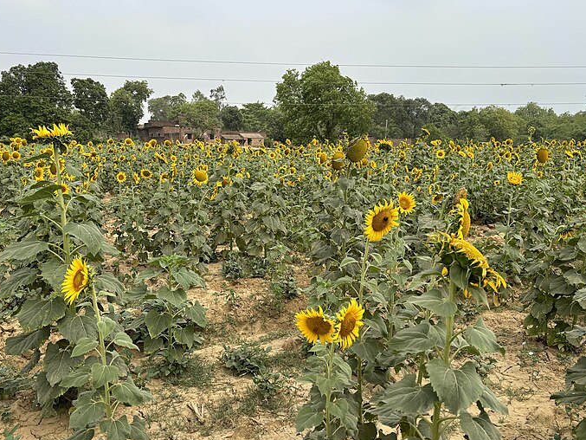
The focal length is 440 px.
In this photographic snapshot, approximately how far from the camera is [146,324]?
3760 mm

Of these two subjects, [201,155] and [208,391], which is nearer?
[208,391]

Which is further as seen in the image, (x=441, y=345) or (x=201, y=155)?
(x=201, y=155)

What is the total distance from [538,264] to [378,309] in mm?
2487

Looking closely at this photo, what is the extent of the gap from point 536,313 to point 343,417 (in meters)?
2.90

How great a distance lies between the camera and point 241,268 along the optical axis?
21.0ft

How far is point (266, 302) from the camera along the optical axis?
214 inches

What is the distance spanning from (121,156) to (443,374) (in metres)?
13.1

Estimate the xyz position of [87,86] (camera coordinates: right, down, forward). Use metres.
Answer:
(-24.85, -16.19, 54.37)

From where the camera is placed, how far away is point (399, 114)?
243ft

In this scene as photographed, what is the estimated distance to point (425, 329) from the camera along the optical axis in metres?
1.83

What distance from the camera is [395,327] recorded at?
2637 mm

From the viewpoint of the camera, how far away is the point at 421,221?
3676mm

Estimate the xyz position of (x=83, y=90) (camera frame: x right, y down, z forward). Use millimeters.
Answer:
(-25089, -15495, 53762)

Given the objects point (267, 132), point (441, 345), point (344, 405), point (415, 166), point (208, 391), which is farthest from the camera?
point (267, 132)

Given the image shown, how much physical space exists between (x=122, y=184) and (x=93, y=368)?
728 centimetres

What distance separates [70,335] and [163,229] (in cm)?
386

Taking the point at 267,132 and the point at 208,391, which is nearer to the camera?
the point at 208,391

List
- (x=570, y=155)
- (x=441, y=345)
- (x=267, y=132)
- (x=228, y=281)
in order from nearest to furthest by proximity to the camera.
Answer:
(x=441, y=345), (x=228, y=281), (x=570, y=155), (x=267, y=132)

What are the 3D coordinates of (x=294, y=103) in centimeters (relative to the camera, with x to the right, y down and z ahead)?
(18, -1105, 4197)

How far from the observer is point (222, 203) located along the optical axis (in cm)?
700

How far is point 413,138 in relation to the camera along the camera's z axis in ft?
225

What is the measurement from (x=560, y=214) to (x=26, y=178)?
27.4ft
